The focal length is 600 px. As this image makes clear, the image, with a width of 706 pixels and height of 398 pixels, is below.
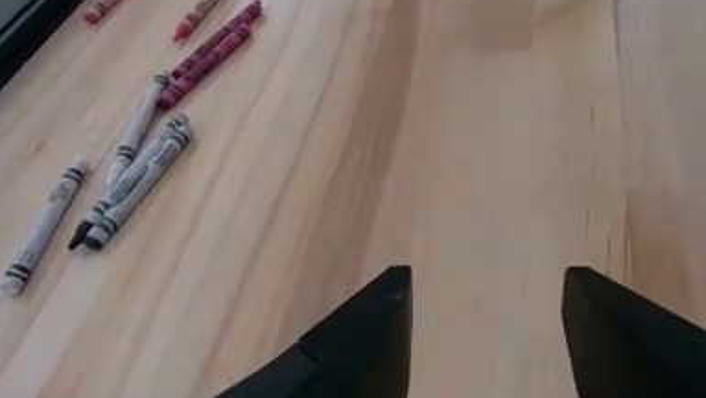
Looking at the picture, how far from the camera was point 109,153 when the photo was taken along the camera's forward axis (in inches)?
13.72

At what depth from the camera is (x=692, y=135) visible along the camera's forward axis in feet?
0.848

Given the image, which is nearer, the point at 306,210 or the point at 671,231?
the point at 671,231

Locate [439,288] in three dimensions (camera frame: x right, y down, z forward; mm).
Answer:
(36, 36, 241)

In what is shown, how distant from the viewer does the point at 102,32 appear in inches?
17.34

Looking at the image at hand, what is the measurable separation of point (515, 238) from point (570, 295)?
0.150 m

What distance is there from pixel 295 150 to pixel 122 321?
0.113 m

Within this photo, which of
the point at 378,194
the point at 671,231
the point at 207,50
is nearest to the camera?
the point at 671,231

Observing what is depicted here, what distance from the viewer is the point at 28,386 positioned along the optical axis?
0.856 ft

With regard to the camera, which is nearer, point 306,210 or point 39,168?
point 306,210

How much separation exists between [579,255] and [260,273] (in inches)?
5.37

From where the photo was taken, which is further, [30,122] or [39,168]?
[30,122]

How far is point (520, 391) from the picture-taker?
0.673 feet

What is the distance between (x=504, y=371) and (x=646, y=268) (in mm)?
71

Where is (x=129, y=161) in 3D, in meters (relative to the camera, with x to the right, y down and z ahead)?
(-0.116, -0.020, 0.336)

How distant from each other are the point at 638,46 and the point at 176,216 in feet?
0.842

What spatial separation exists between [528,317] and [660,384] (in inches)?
6.31

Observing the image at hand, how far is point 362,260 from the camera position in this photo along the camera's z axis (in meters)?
0.260

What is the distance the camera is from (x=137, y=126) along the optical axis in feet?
1.142

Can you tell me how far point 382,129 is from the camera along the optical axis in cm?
31.0

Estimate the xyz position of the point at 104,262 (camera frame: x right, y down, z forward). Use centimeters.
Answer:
(-11.3, 2.9, 29.6)

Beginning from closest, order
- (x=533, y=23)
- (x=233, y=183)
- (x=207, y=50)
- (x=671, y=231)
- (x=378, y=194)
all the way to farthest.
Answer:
(x=671, y=231)
(x=378, y=194)
(x=233, y=183)
(x=533, y=23)
(x=207, y=50)

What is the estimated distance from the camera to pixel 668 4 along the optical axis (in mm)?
323
